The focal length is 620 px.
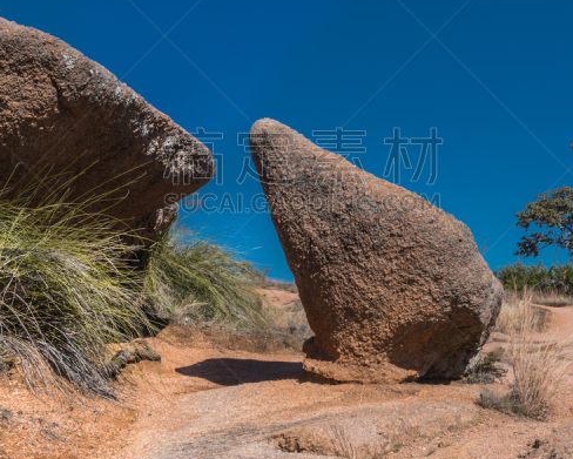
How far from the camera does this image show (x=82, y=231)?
196 inches

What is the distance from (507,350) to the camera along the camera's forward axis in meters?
6.81

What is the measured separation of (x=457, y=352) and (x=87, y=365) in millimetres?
2757

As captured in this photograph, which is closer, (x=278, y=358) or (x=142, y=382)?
(x=142, y=382)

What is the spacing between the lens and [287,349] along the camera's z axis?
26.2 ft

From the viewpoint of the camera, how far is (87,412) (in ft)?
13.4

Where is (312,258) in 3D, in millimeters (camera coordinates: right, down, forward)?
(200, 214, 4691)

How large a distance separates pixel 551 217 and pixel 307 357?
17338mm

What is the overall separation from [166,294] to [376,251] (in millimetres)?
3854

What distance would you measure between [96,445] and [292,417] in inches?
46.9

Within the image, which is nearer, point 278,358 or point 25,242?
point 25,242

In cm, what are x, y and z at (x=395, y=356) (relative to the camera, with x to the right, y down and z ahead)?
(81, 93, 471)

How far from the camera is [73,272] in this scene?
4427 millimetres

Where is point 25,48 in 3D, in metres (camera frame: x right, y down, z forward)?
(-1.83, -1.27, 4.31)

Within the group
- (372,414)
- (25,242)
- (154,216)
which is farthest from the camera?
(154,216)

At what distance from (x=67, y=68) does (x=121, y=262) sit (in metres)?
1.87

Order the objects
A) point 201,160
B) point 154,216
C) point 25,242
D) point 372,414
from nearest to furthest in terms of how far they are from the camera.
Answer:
point 372,414 < point 25,242 < point 201,160 < point 154,216

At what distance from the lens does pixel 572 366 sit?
6030 mm

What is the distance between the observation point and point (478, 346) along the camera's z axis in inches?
196

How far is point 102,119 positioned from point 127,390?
79.4 inches

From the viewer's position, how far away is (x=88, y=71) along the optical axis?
4.40 metres

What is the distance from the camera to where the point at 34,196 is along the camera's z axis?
5016 millimetres

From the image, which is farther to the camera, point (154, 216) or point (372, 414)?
point (154, 216)
